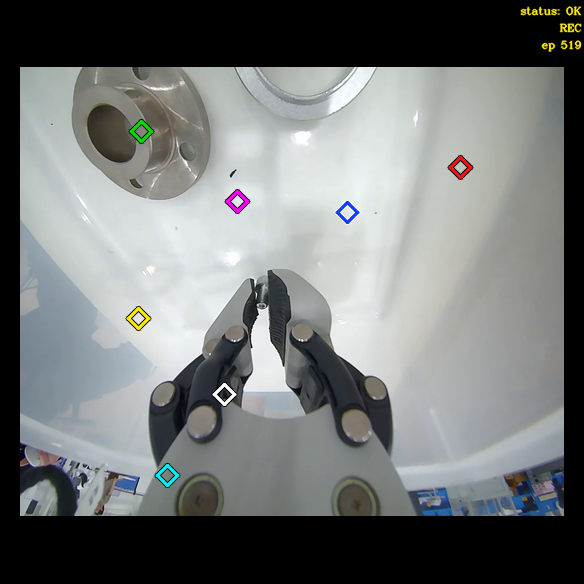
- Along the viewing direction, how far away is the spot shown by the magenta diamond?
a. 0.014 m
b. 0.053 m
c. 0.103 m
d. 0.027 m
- c. 0.103 m
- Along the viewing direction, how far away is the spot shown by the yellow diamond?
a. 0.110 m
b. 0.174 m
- b. 0.174 m
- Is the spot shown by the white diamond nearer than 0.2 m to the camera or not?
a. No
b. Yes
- b. Yes
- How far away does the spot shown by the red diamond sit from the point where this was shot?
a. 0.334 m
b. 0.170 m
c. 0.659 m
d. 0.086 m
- d. 0.086 m
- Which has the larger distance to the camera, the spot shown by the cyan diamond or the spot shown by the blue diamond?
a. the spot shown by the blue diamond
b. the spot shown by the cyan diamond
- a. the spot shown by the blue diamond
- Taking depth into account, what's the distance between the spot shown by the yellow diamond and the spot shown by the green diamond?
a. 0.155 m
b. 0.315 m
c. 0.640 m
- a. 0.155 m
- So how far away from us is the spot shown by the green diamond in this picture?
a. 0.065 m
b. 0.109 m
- a. 0.065 m
